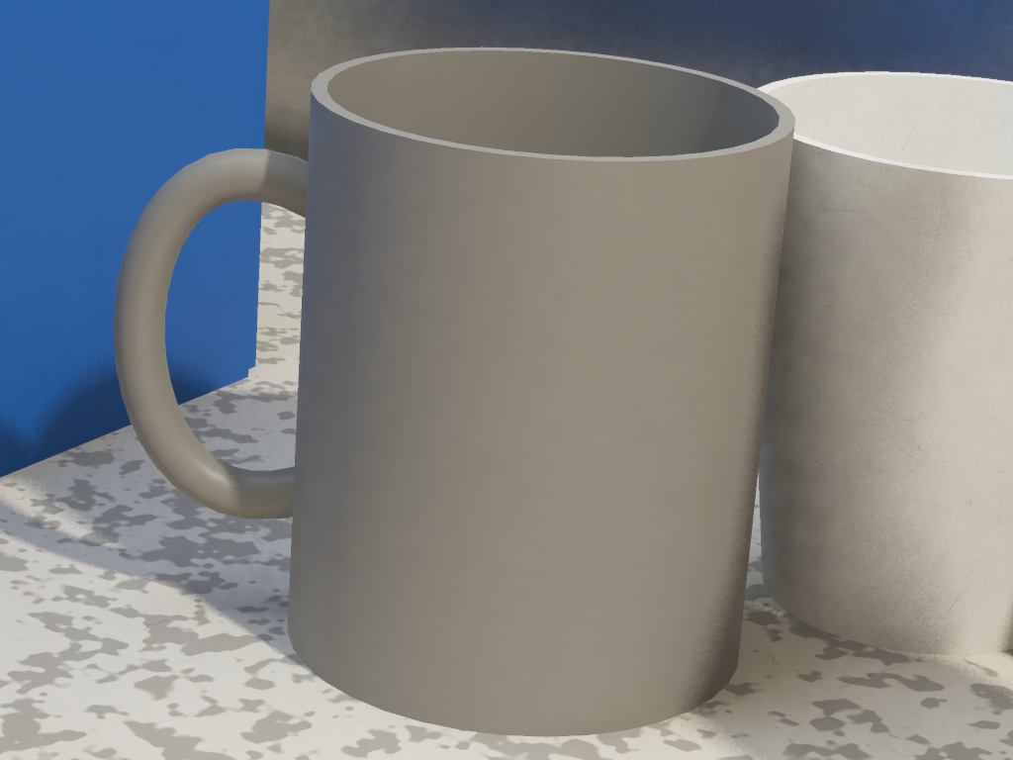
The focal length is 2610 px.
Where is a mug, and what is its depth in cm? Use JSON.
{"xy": [505, 379], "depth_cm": 46.3}
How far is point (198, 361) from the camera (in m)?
0.645
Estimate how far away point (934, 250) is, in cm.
49.4
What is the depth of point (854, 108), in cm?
56.6
